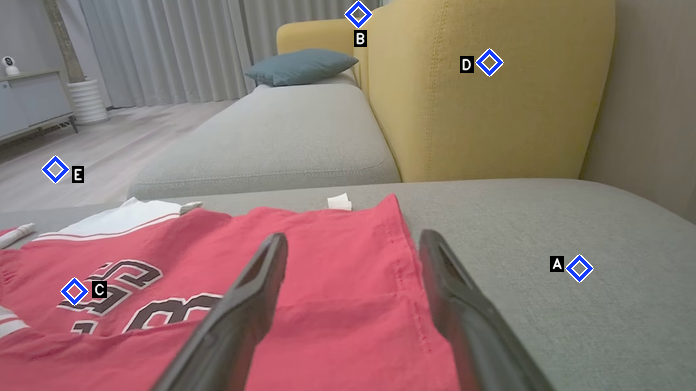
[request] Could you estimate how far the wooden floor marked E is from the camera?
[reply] It's 184.1 centimetres away.
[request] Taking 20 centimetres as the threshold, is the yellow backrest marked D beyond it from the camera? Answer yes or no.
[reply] Yes
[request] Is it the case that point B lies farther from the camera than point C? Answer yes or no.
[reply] Yes
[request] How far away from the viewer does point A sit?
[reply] Looks like 26.7 centimetres.
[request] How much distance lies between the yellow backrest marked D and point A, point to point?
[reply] They're about 34.6 centimetres apart.
